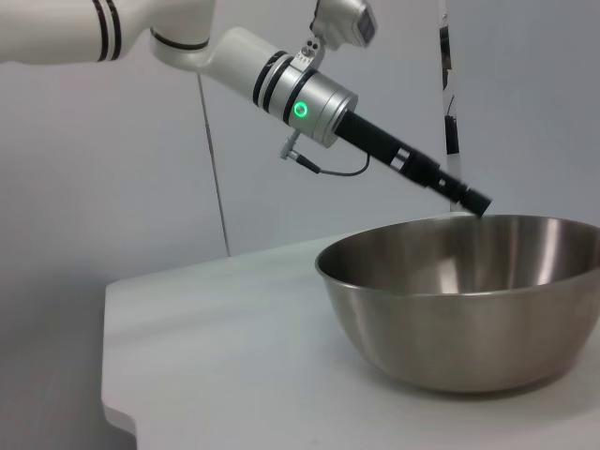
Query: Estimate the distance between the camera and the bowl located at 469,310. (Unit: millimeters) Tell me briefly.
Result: Maybe 411 millimeters.
